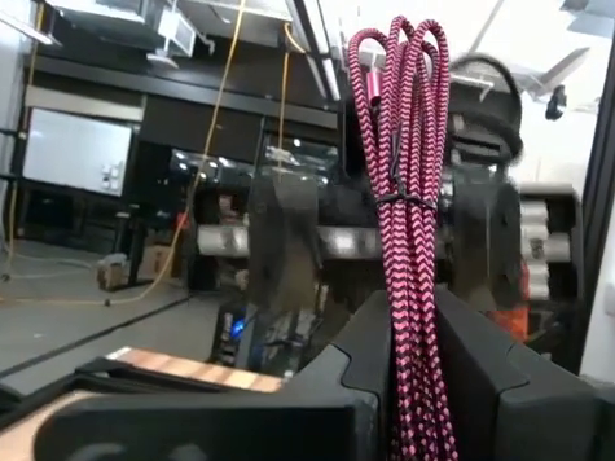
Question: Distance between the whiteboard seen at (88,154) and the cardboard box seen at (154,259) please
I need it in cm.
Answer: roughly 132.7 centimetres

